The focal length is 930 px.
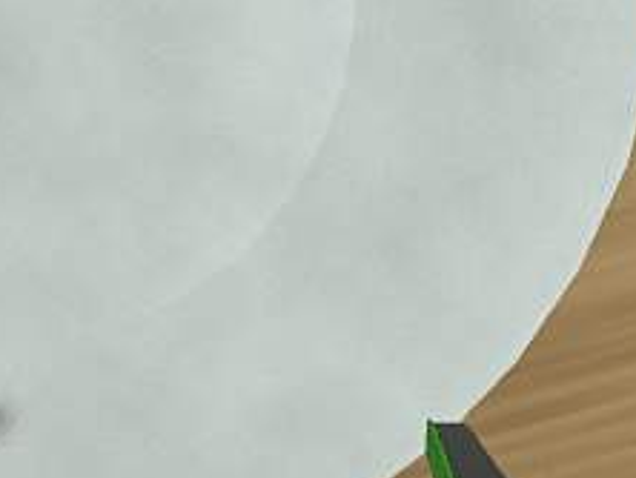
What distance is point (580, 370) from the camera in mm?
222

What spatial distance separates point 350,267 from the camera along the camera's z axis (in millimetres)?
199

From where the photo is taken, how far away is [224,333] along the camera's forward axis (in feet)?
0.669

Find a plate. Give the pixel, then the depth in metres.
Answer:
[67,70], 0.186 metres

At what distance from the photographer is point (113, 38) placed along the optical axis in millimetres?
184

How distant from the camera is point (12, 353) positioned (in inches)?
8.06

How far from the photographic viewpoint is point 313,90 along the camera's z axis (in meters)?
0.191

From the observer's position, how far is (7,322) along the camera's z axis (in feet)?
0.665
